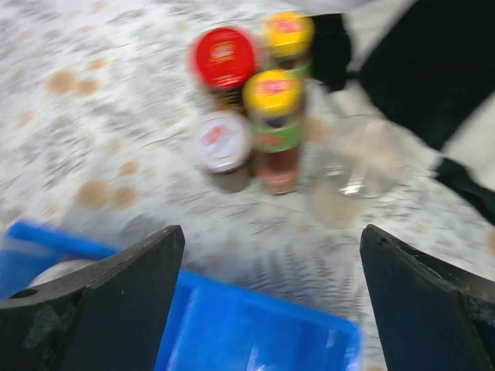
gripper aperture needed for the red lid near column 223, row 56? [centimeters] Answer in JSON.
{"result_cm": 5.8}
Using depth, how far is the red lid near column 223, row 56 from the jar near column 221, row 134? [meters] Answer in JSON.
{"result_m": 0.072}
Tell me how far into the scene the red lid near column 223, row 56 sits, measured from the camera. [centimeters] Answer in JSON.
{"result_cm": 30.9}
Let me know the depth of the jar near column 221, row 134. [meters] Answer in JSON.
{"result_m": 0.331}
